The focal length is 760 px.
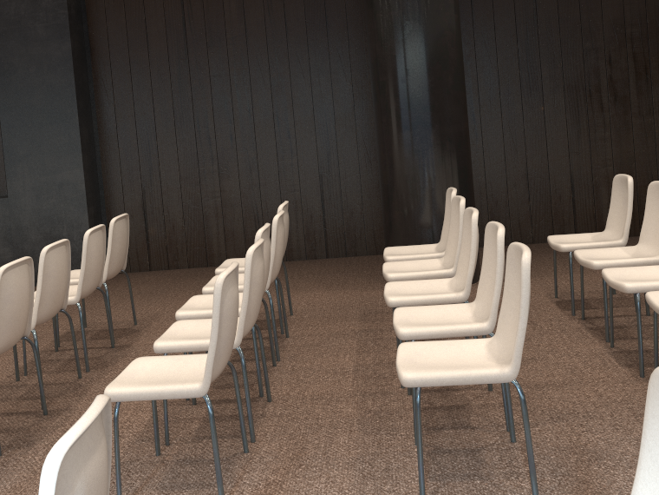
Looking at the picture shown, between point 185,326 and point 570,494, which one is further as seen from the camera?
point 185,326

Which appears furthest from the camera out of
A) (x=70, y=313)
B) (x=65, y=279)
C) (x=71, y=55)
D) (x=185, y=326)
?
(x=71, y=55)

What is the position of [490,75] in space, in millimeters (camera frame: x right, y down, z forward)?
(1656, -1771, 7763)

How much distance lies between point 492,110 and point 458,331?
15.6 feet

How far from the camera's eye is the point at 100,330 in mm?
5918

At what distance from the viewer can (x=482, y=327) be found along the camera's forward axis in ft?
11.7

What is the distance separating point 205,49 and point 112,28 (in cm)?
104

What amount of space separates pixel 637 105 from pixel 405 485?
232 inches

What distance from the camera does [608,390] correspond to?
3.98m

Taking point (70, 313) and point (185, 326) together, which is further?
point (70, 313)

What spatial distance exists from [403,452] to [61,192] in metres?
5.49

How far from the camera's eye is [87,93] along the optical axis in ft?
25.9

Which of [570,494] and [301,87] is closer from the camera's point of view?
[570,494]

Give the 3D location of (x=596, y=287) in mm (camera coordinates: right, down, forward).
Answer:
(2035, 293, 6026)

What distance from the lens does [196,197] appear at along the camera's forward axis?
810 centimetres

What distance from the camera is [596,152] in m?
7.85

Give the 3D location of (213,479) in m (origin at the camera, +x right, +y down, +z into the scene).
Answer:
(-0.49, 0.97, 3.32)

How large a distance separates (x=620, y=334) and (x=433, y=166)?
2021mm

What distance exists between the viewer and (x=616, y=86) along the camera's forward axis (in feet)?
25.4

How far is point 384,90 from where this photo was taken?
6241 millimetres

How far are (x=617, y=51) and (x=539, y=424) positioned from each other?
5273mm

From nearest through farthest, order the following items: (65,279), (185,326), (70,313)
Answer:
(185,326) → (65,279) → (70,313)

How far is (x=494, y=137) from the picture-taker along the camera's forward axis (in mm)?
7871
